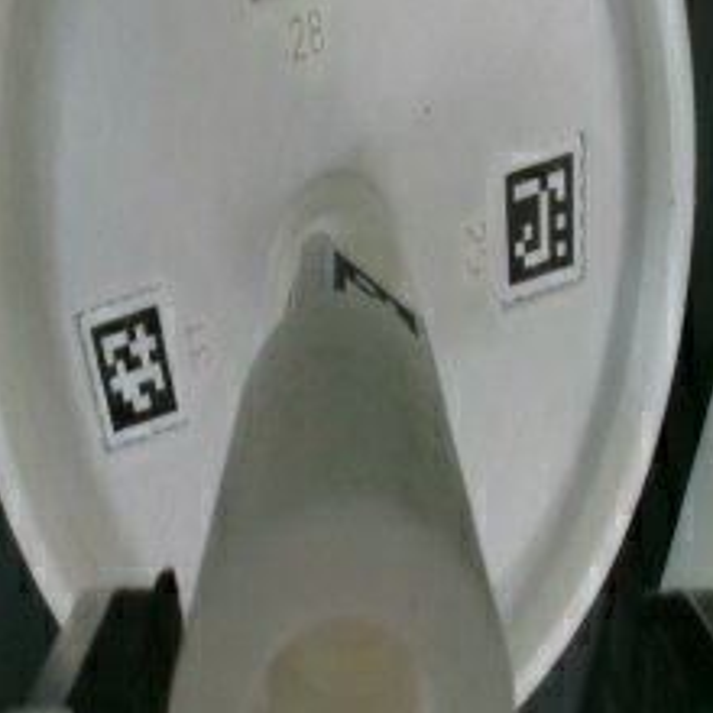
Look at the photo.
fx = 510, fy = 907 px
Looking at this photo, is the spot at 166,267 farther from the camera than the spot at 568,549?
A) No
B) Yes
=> A
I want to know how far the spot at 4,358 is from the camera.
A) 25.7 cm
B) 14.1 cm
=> B
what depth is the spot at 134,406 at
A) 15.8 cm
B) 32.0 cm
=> A
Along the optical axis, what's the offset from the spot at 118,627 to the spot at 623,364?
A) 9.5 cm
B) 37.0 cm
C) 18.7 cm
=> A
